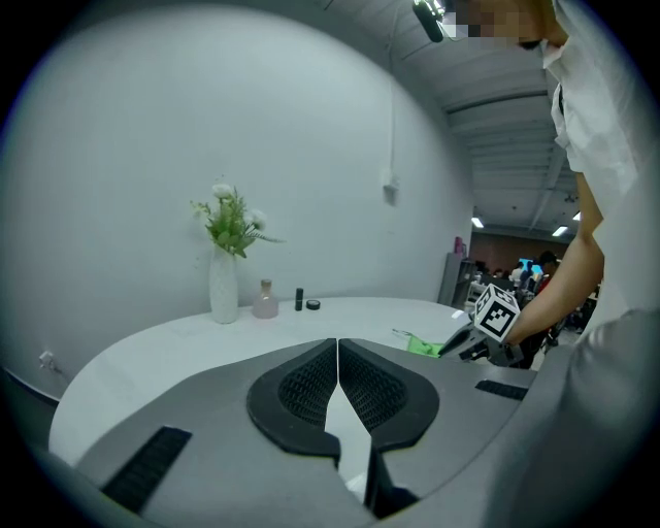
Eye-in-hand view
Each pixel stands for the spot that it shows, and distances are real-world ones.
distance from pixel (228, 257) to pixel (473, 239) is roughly 5.633 m
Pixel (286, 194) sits 0.495 m from the camera.
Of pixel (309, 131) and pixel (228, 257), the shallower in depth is pixel (228, 257).
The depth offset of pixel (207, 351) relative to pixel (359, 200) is -0.418 m.
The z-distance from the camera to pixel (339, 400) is 0.203 m.
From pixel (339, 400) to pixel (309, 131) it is 0.780 m.
